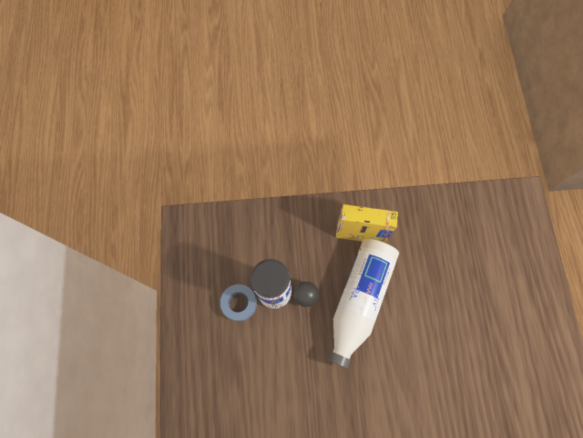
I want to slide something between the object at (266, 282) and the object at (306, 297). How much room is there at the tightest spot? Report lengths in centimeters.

0.4

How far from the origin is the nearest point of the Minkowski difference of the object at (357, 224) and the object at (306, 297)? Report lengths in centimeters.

8.9

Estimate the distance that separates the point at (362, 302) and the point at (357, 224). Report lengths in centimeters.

11.4

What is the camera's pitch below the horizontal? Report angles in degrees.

73

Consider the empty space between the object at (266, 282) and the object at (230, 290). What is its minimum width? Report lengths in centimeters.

0.5

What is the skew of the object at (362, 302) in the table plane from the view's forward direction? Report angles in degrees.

25

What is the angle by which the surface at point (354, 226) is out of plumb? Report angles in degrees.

0

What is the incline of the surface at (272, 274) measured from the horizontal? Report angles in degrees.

0

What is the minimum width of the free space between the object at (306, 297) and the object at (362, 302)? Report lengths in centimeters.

3.3

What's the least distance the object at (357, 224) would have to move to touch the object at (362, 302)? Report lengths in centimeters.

0.7

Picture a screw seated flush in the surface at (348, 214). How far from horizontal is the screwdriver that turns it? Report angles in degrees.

89

